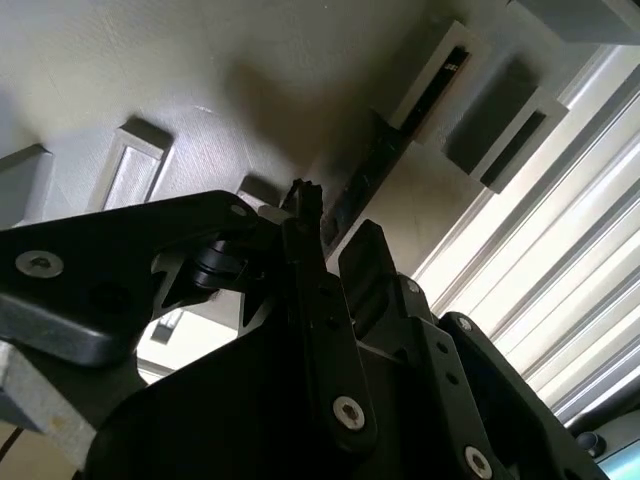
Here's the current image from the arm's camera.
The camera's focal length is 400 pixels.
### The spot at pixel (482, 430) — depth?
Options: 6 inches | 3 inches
3 inches

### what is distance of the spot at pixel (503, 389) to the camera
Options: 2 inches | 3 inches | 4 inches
4 inches

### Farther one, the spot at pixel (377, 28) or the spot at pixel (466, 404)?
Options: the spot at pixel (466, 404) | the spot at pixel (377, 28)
the spot at pixel (377, 28)

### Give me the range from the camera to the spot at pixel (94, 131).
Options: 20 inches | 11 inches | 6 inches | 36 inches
6 inches

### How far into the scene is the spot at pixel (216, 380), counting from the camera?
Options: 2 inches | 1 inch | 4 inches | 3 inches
3 inches

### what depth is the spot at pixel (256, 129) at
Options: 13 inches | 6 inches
6 inches

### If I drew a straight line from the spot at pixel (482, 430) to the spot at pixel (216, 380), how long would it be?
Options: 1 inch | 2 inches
2 inches

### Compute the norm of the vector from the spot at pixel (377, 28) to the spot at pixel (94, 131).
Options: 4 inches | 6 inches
4 inches

